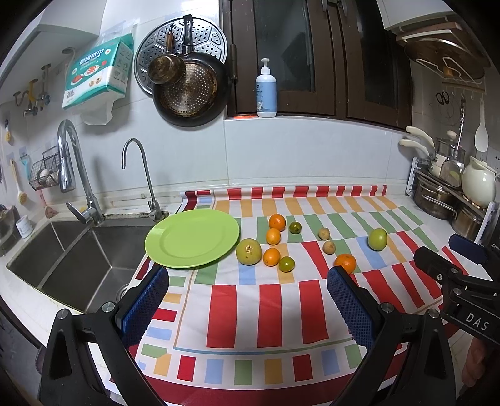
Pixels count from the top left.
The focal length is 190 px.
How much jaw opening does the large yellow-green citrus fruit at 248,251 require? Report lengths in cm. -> 4.7 cm
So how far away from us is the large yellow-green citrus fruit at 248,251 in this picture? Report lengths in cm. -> 33.5 cm
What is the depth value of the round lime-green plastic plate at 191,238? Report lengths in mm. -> 429 mm
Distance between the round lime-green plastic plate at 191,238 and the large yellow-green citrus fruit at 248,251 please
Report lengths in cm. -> 16.2 cm
